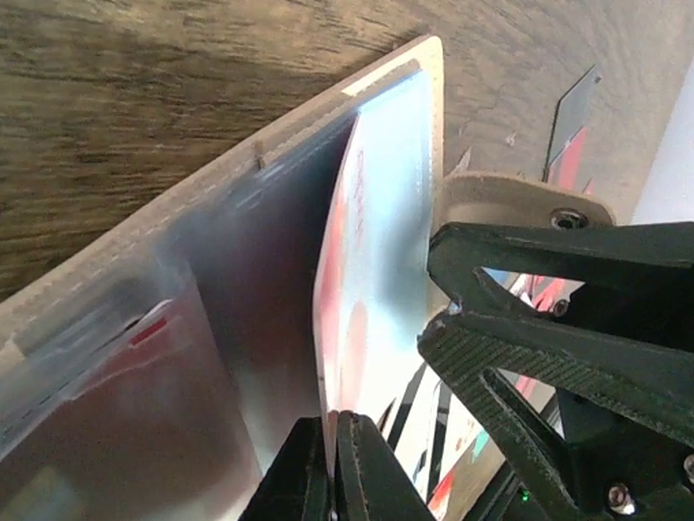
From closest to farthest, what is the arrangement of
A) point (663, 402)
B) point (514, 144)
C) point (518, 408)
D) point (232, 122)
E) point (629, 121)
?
point (232, 122) → point (663, 402) → point (518, 408) → point (514, 144) → point (629, 121)

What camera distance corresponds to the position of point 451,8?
0.123 m

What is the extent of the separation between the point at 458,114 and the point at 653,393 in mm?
82

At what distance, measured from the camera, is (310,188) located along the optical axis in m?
0.096

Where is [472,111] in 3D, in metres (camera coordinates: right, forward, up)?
(0.036, 0.153, 0.042)

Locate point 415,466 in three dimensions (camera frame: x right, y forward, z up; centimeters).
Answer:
(2.9, 22.9, -8.8)

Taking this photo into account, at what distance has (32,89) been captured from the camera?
0.055m

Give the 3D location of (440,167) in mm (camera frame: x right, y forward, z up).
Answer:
(25, 144, 25)

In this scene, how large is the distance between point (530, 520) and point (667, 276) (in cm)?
44.6

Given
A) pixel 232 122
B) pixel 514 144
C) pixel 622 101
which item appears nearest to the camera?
pixel 232 122

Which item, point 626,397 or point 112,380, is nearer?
point 112,380

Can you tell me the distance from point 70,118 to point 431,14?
0.085 metres

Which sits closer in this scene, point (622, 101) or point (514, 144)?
point (514, 144)

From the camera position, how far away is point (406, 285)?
143 mm

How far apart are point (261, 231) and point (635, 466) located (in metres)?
0.108

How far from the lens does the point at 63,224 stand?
63 millimetres

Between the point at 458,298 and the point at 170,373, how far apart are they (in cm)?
9.2

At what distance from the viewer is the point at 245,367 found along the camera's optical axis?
9.6 centimetres

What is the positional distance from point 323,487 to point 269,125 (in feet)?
0.181

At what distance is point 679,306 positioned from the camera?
0.488ft

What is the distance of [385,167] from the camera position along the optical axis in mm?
114

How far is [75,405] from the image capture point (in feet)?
0.220

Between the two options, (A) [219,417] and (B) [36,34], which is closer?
(B) [36,34]
